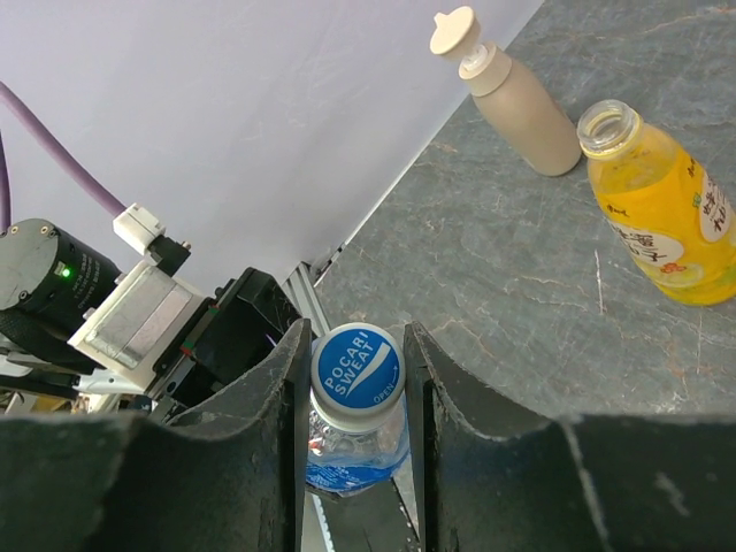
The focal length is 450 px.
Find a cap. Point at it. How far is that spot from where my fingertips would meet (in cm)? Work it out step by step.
Where the fingertips would meet: at (359, 331), depth ≈ 14.9 cm
Cap: at (359, 373), depth ≈ 13.4 cm
Ahead = object depth - fingertip depth = 13.4 - 14.9 = -1.5 cm
Right of the fingertips ≈ 0.0 cm
Down from the fingertips ≈ 1.1 cm
Straight-line distance = √(ahead² + right² + down²) = √((-1.5)² + 0.0² + 1.1²) = 1.9 cm
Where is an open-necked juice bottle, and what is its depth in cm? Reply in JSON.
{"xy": [671, 215], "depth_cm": 26.7}
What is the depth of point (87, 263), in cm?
25.3
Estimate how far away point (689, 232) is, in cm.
27.9
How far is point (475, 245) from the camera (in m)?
0.560
